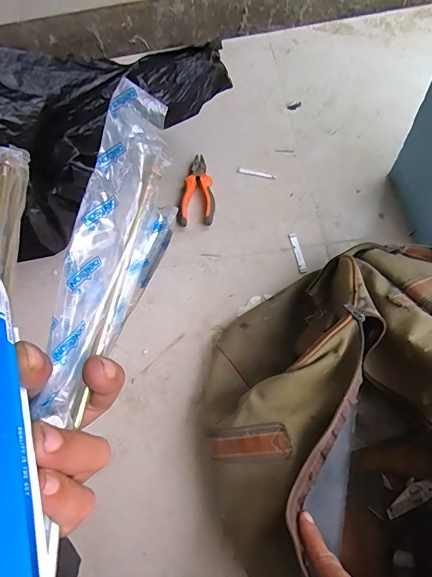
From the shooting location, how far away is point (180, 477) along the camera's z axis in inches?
21.02

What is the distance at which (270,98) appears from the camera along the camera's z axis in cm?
84.1

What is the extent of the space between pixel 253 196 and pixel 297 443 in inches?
18.05

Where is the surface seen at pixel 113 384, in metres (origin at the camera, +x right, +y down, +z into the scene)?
(-0.055, 0.052, 0.212)

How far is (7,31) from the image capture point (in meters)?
1.07

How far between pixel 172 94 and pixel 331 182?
1.044 ft

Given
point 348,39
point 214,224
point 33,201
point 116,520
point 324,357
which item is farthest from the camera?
point 348,39

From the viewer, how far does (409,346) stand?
0.47 metres

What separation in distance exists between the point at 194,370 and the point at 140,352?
9.4 cm

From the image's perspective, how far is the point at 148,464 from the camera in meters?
0.54

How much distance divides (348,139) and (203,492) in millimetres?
668

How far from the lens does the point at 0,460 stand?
143 mm

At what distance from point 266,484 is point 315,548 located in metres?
0.09

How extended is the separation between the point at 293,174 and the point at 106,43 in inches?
32.75

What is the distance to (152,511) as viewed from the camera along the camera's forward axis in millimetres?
520

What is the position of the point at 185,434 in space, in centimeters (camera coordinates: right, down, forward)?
(-4.2, 20.5, 55.1)

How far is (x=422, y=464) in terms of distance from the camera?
49.0 cm

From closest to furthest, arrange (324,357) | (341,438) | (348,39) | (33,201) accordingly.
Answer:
(341,438), (324,357), (33,201), (348,39)

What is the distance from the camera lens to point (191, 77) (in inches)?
23.47

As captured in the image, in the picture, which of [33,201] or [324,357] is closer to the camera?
[324,357]

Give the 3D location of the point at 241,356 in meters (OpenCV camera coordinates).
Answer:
(0.037, 0.097, 0.564)

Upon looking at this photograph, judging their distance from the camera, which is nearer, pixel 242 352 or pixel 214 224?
pixel 242 352

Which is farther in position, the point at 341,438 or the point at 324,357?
the point at 324,357
